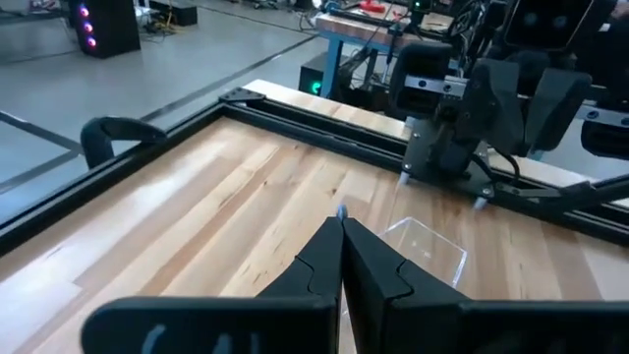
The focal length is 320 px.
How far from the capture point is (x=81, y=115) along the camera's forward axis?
2.087 m

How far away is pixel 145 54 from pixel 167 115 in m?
1.332

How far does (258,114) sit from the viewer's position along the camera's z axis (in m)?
0.528

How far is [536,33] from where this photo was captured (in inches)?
8.99

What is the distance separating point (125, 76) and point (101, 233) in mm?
2897

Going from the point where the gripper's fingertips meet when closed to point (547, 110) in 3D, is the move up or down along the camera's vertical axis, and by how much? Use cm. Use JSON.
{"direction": "up", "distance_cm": 6.3}

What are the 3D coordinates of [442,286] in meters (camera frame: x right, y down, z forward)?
(0.025, 0.021, 0.063)

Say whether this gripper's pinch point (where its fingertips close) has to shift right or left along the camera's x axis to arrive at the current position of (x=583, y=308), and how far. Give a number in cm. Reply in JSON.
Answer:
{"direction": "right", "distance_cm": 2.0}

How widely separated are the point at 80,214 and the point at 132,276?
106mm

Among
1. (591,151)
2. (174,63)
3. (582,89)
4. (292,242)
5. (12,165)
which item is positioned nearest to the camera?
(582,89)

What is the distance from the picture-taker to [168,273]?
28.7 centimetres

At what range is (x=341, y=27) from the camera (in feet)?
4.610

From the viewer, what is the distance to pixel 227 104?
1.749 feet

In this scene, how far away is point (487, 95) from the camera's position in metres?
0.225

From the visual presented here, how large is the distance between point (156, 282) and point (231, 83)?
110.90 inches

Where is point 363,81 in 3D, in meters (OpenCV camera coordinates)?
(0.303, -0.642, 2.069)

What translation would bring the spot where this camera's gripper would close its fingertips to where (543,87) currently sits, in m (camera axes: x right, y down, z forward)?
(0.141, -0.081, 0.099)

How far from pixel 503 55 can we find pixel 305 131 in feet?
1.002

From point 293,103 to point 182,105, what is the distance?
2.094 metres

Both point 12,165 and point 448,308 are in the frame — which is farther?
point 12,165

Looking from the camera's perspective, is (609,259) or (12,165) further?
(12,165)

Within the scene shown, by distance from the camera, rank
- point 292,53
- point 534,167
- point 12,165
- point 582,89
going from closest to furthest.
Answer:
point 582,89
point 534,167
point 12,165
point 292,53

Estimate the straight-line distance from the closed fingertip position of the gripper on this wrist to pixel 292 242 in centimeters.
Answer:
23.7

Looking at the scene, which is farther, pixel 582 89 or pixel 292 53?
pixel 292 53

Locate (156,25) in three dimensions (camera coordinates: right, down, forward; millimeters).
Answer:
(-1932, -1869, 3808)

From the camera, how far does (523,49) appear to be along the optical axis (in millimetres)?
236

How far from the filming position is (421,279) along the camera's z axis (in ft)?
0.214
